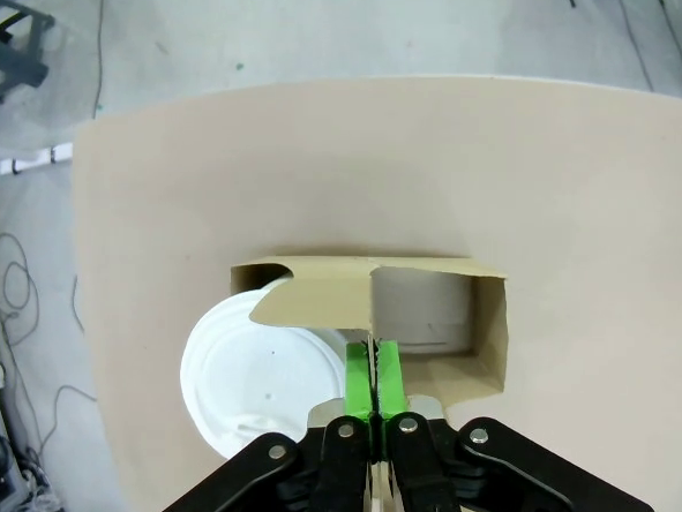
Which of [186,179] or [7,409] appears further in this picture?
[7,409]

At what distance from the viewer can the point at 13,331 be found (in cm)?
131.2

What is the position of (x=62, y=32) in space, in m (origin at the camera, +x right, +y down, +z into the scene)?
(-1.163, -0.942, 1.292)

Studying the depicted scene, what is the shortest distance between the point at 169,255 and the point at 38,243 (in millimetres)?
1353

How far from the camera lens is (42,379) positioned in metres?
1.305

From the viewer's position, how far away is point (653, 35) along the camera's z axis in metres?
1.115

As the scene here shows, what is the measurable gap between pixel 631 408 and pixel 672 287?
0.443ft

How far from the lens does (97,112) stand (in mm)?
1284

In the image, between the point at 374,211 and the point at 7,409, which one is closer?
the point at 374,211

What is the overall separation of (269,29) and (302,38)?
0.403ft

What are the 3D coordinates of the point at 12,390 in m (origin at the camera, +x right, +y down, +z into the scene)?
(-1.410, 0.556, 1.322)

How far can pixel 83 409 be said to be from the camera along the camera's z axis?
4.237 feet

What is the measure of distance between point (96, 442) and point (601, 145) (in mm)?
1722

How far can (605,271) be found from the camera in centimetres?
34.3

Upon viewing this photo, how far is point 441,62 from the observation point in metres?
1.191

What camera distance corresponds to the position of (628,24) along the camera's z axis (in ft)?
3.694

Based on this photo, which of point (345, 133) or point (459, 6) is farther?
point (459, 6)

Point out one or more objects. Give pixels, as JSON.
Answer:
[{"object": "carrier", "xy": [327, 296]}, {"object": "short white lidded cup", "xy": [259, 374]}]
